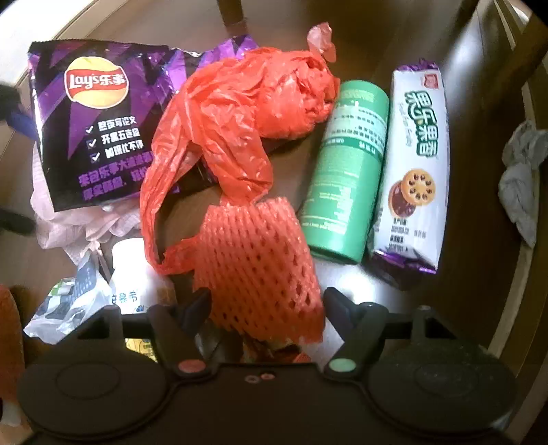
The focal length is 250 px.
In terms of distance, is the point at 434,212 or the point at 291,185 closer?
the point at 434,212

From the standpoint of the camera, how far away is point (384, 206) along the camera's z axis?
14.8 cm

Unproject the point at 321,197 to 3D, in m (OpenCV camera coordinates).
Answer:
(0.032, -0.022, 0.156)

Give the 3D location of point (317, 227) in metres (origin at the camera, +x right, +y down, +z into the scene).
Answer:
(0.028, -0.004, 0.153)

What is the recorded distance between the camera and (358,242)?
0.499 ft

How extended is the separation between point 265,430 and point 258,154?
0.170m

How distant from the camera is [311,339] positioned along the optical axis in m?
0.125

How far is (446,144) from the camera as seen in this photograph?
13.0 cm

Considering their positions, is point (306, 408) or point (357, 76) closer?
point (306, 408)

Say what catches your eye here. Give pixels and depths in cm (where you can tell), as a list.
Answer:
- green can (346, 171): 15.2 cm
- orange foam net (257, 264)
- small white bottle (132, 274)
- clear plastic bag (69, 301)
- white biscuit packet (414, 164): 13.9 cm
- red plastic bag (240, 113)

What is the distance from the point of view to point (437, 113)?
0.136 meters

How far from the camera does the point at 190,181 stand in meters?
0.208

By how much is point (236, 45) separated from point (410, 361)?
29.7 centimetres

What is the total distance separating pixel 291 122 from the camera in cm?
17.4

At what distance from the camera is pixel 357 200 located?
151 mm

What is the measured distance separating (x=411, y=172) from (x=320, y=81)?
3.84 inches

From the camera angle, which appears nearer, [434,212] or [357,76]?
[434,212]

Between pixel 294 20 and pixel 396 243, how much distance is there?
28.4 centimetres
